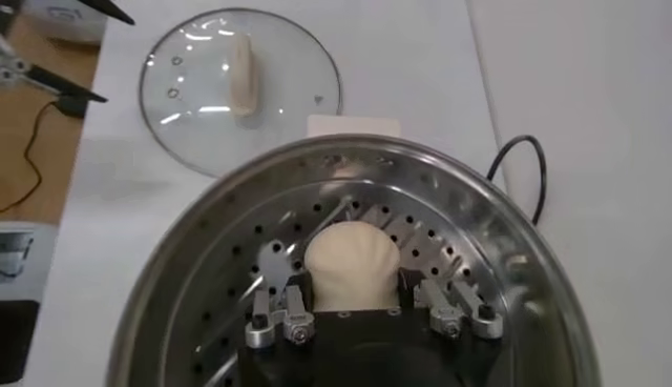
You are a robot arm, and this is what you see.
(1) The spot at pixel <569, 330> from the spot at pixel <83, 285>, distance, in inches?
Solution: 18.5 in
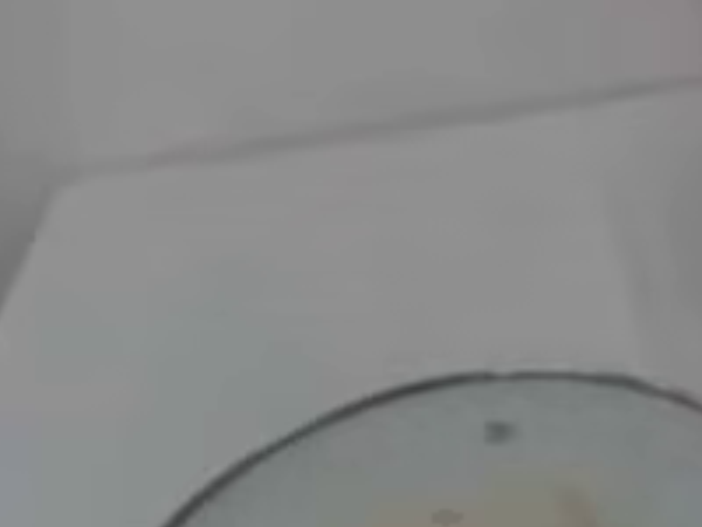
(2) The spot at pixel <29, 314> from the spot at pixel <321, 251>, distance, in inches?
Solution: 5.7 in
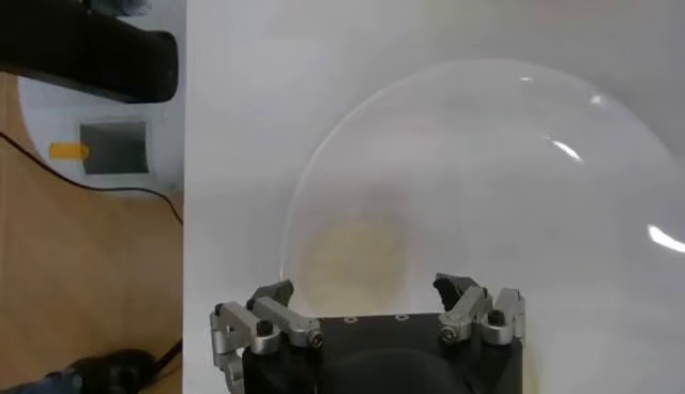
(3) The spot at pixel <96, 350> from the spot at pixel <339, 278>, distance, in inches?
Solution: 45.5 in
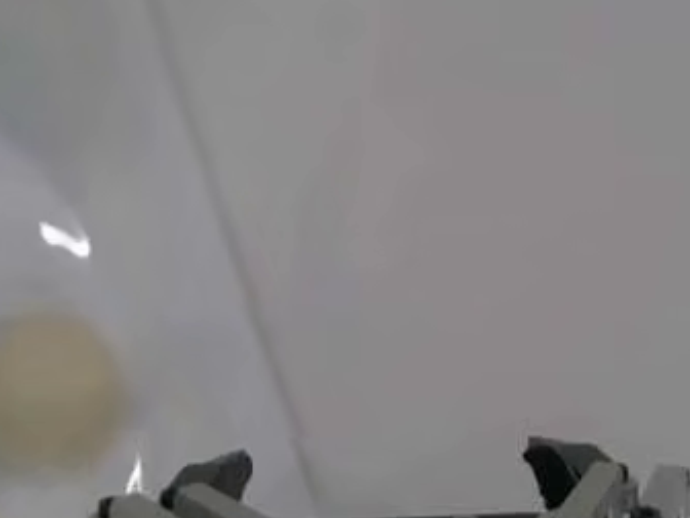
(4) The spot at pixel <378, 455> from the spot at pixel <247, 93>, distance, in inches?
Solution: 12.9 in
